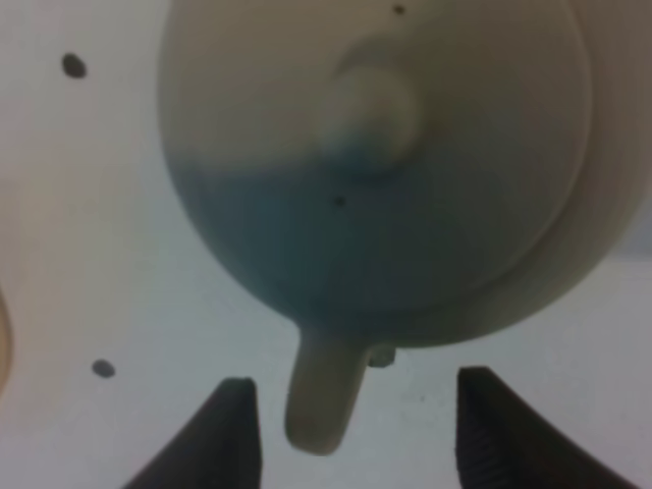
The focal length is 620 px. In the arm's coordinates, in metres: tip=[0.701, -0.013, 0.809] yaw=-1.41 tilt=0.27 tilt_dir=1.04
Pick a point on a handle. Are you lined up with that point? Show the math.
Handle: pixel (331, 361)
Spot straight below the gripper: (372, 309)
Offset right in the image ≈ -0.012 m
Offset up in the image ≈ -0.016 m
Image right, in the arm's axes = (cos(yaw), sin(yaw)) = (cos(-1.41), sin(-1.41)) = (0.160, -0.987)
Image up, in the arm's axes = (-sin(yaw), cos(yaw)) = (0.987, 0.160)
Move = offset right × image right + offset up × image up = -0.012 × (0.160, -0.987) + (-0.016) × (0.987, 0.160) = (-0.018, 0.009) m
New position = tip + move = (0.701, -0.013) + (-0.018, 0.009) = (0.683, -0.004) m
Distance to move = √((-0.018)² + 0.009²) = 0.02012 m
Lined up (within 0.02 m)? 0.02012 ≥ 0.02, so no
